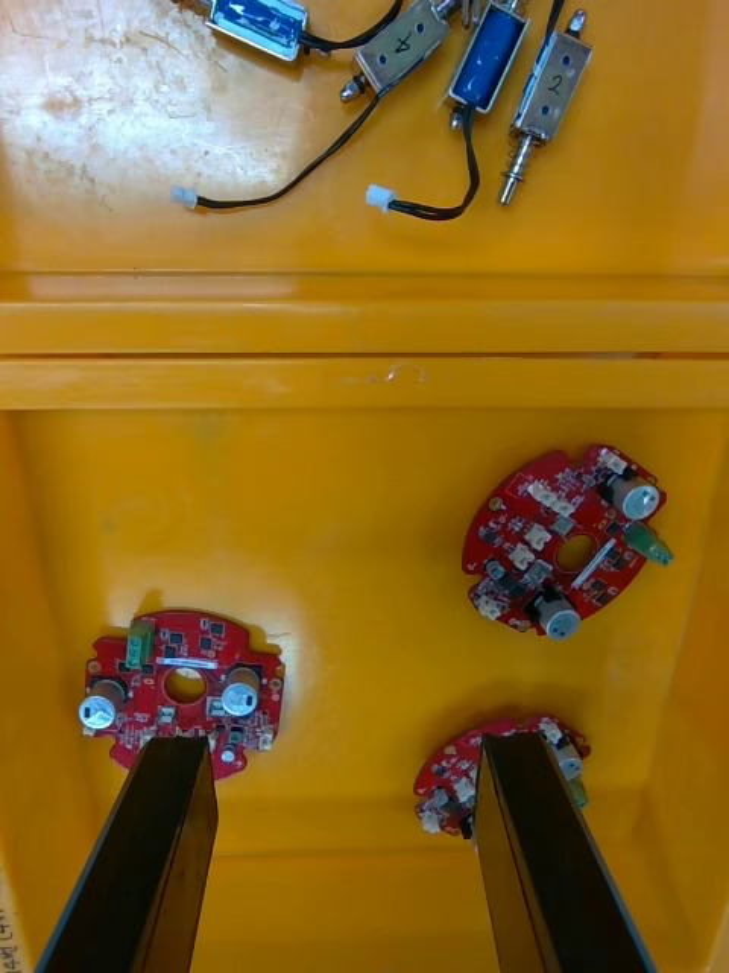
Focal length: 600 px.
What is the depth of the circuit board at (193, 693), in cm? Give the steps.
Real size: about 9.1 cm
Edge pixels: (86, 681), (281, 704)
Apparent size = sqrt((281 - 86)^2 + (704 - 681)^2) = 196 px
Depth = focal length * real size / apparent size = 600 * 9.1 / 196 = 27.9 cm
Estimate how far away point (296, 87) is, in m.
0.204
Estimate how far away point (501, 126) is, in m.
0.211
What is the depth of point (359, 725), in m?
0.300
